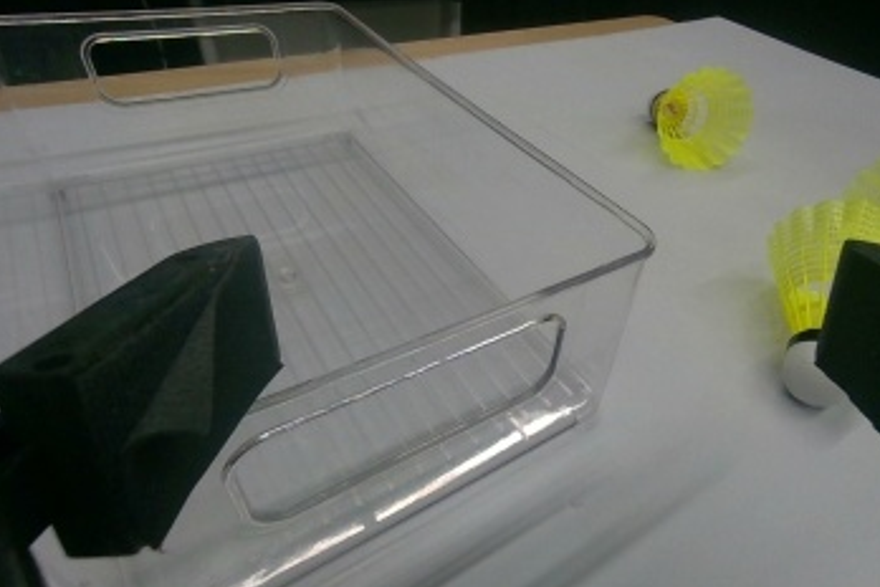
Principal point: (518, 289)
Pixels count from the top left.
Prompt: Roughly where is the yellow shuttlecock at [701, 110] relative to the camera, in centimetres? Use x right, y down, z forward for the axes and give x, y, z.
Response: (12.3, -12.1, 36.6)

